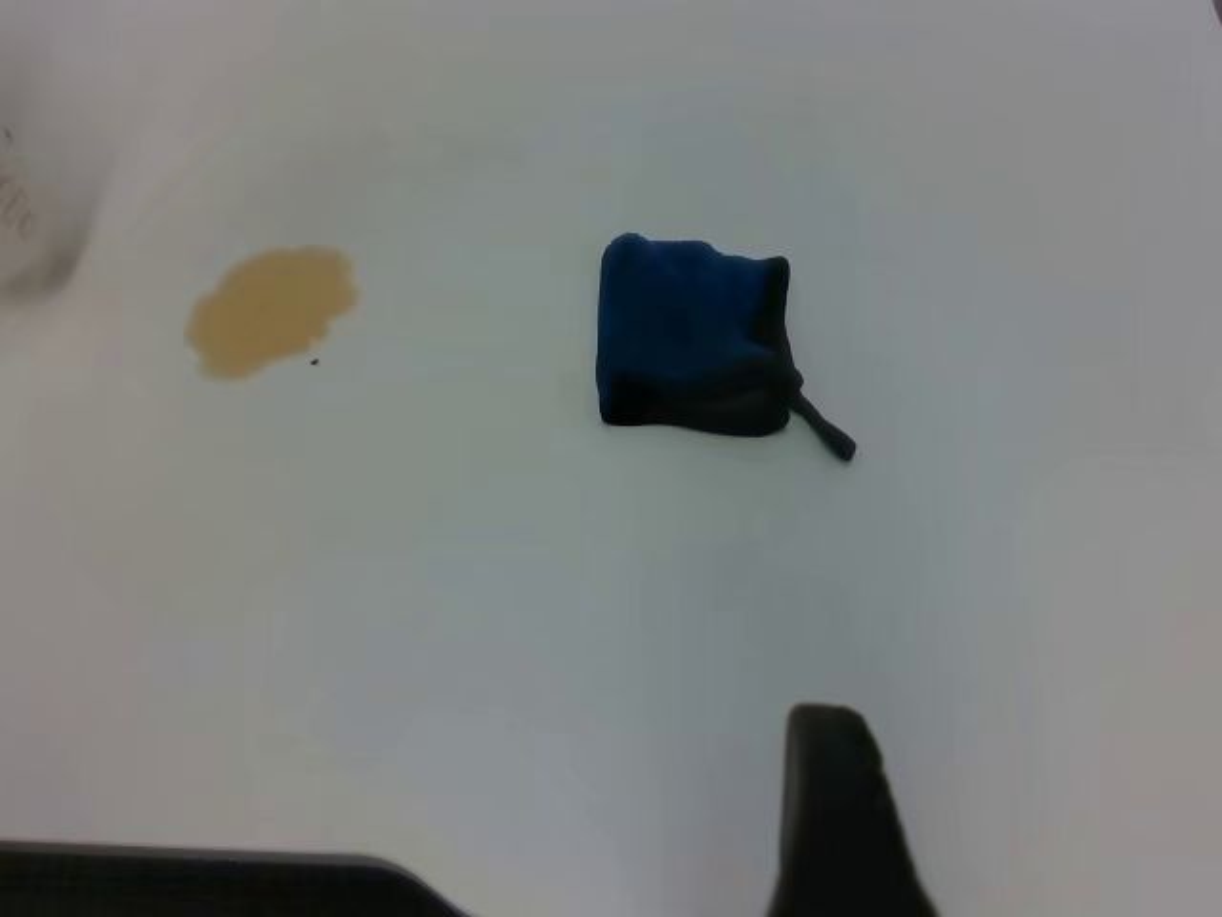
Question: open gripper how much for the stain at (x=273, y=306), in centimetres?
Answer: 9.1

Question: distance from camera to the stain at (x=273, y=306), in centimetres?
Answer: 61.8

